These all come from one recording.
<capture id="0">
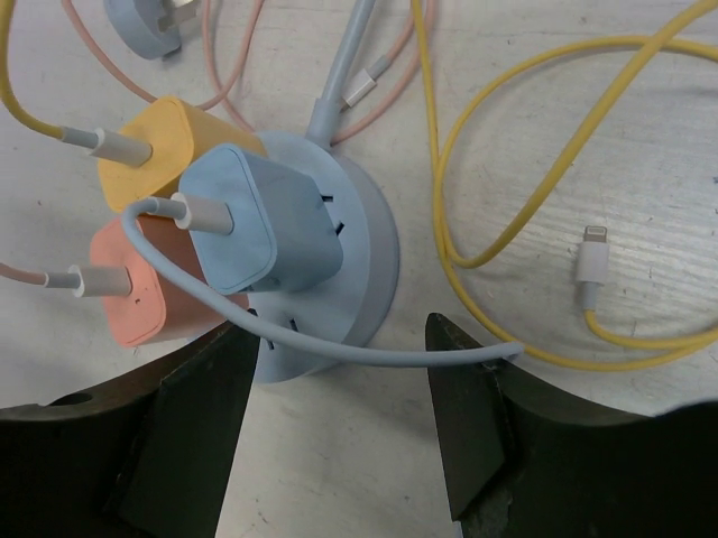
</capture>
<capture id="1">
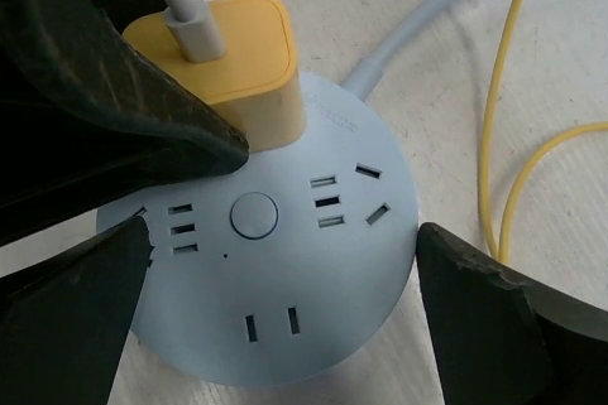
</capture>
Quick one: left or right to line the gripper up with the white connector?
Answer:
left
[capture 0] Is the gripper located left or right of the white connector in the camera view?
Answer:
left
